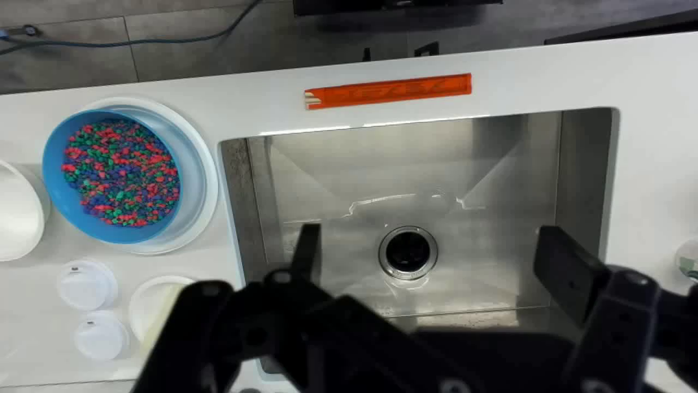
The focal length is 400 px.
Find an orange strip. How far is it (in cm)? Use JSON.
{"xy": [451, 85], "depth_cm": 52.6}
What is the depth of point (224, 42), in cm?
139.1
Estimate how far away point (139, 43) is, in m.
1.400
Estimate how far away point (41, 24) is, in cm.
139.8
